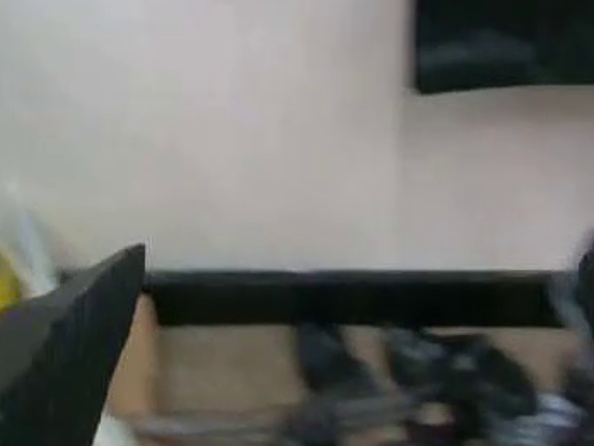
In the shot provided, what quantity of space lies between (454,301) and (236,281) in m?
0.198

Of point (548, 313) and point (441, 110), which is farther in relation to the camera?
point (548, 313)

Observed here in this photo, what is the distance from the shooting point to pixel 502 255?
0.481 meters

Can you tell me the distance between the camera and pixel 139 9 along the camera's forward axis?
375 millimetres

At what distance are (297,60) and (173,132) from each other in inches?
4.03

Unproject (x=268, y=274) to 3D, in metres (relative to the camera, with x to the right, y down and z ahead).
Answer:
(-0.024, 0.035, 0.488)

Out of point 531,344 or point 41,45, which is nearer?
point 41,45

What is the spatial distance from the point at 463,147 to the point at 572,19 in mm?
108

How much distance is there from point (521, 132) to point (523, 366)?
165 mm

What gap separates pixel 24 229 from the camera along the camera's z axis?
0.460 m

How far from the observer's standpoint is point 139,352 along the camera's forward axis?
0.436 metres

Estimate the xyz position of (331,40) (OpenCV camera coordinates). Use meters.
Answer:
(0.025, -0.093, 0.385)

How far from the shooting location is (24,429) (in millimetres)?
81

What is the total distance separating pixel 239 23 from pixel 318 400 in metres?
0.221

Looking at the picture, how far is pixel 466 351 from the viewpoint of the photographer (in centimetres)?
48.9

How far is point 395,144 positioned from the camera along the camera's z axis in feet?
1.397

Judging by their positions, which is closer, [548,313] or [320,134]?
[320,134]

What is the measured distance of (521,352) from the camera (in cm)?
49.7

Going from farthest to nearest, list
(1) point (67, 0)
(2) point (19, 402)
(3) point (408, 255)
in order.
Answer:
1. (3) point (408, 255)
2. (1) point (67, 0)
3. (2) point (19, 402)

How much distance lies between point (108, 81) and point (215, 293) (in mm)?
163

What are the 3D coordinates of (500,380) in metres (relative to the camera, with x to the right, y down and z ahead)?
(0.178, 0.103, 0.469)

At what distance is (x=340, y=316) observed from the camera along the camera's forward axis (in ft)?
1.645

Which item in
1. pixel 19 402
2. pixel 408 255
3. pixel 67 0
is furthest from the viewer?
pixel 408 255
